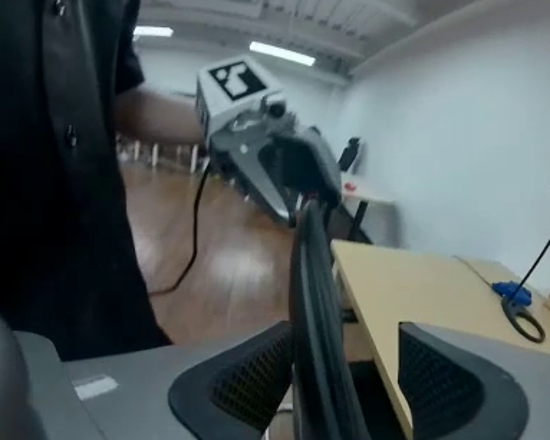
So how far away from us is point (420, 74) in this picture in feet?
5.5 ft.
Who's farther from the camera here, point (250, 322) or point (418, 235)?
Point (418, 235).
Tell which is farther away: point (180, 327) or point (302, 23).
Point (302, 23).
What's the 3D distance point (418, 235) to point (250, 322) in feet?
4.9 ft.
